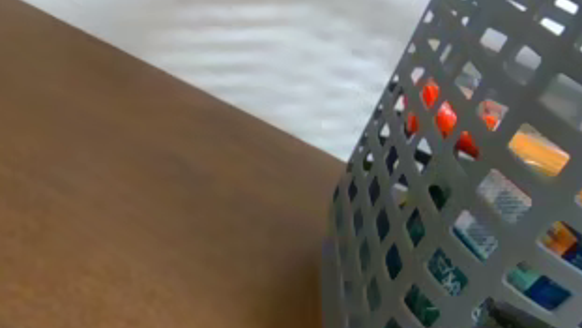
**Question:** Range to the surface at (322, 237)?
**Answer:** Close to 50.8 centimetres.

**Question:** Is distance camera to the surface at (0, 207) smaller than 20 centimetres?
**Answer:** No.

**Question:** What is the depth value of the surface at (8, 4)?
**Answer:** Roughly 56.2 centimetres.

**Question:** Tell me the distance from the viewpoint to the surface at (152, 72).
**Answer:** It's 60.0 centimetres away.

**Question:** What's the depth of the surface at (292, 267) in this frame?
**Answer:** It's 45.2 centimetres away.

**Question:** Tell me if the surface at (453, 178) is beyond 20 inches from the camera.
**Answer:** No.

